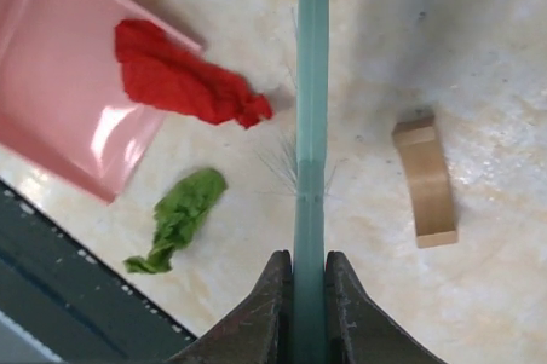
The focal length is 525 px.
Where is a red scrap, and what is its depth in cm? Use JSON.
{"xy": [184, 76], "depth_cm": 33.6}
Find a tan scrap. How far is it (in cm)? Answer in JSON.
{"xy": [426, 182], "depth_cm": 32.6}
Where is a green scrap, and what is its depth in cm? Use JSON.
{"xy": [178, 216], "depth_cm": 38.0}
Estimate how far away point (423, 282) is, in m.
0.36
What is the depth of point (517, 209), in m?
0.33
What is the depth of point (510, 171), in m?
0.32
